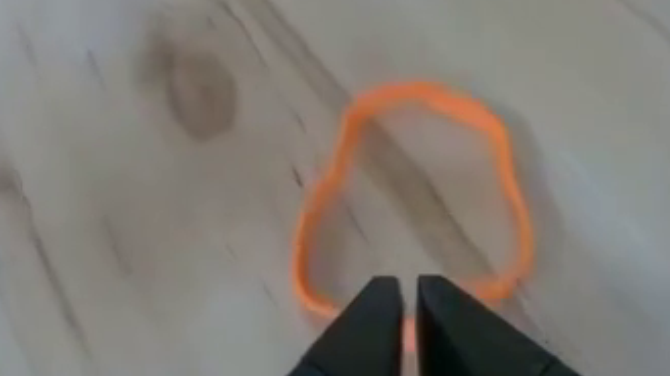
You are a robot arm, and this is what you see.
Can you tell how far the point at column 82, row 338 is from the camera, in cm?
Approximately 13.5 cm

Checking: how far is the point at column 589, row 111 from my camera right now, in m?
Approximately 0.160 m

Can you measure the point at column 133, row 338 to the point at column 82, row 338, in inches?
Approximately 0.4 in

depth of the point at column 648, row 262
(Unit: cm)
Approximately 14.0 cm

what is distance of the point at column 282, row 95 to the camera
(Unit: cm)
Approximately 16.4 cm

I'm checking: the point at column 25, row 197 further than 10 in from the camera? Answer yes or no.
No

